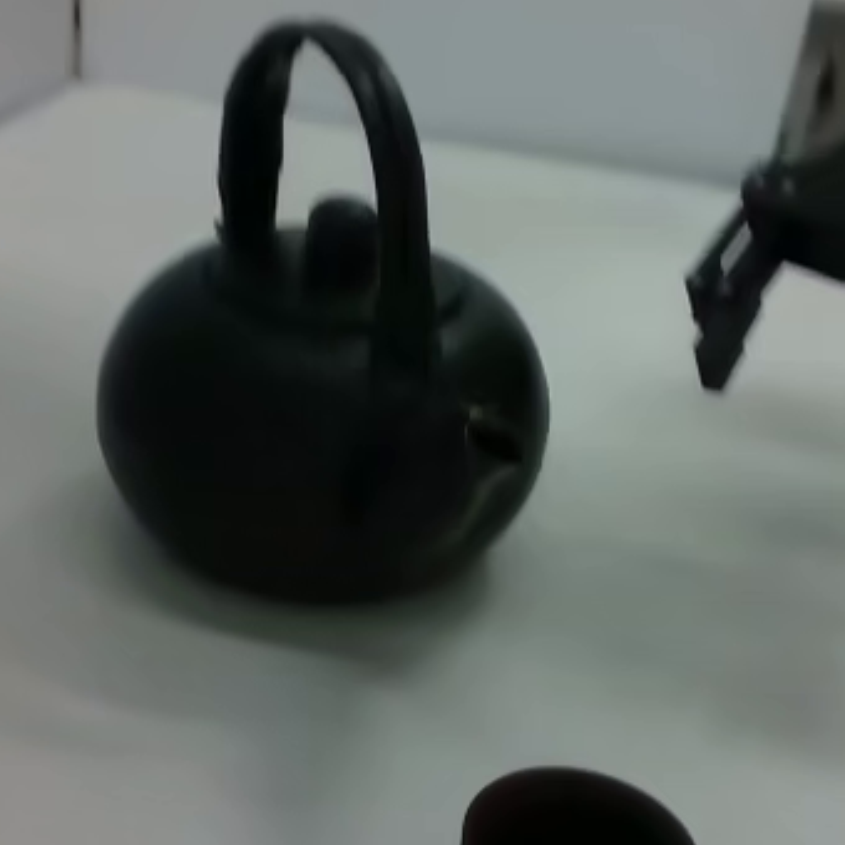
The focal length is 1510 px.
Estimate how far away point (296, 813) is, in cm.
36.4
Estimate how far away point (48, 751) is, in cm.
37.5
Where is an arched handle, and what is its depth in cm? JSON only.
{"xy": [259, 90], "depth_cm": 42.4}
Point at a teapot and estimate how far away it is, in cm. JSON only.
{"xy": [324, 393], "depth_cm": 38.3}
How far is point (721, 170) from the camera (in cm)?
83.2
